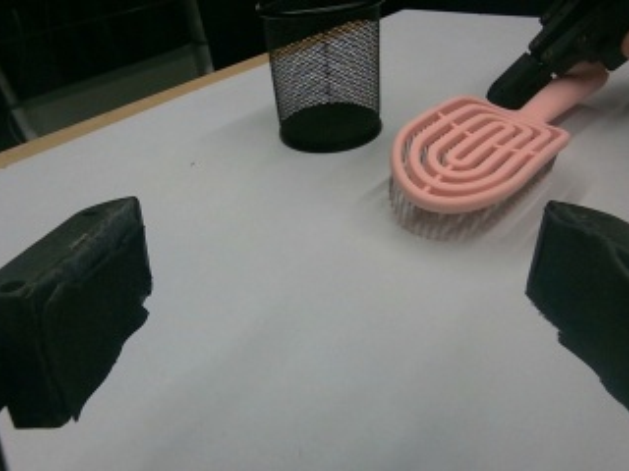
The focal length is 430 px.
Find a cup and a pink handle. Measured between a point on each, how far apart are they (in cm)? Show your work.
Cup: pixel (321, 32), depth ≈ 26.9 cm
Pink handle: pixel (572, 85), depth ≈ 29.3 cm
Offset across the image ≈ 17.7 cm
Depth offset = 29.3 - 26.9 = 2.4 cm
Distance = √(offset across the image² + depth offset²) = √(17.7² + 2.4²) = 17.9 cm
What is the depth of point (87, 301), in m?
0.073
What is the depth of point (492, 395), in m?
0.159
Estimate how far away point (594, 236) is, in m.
0.074
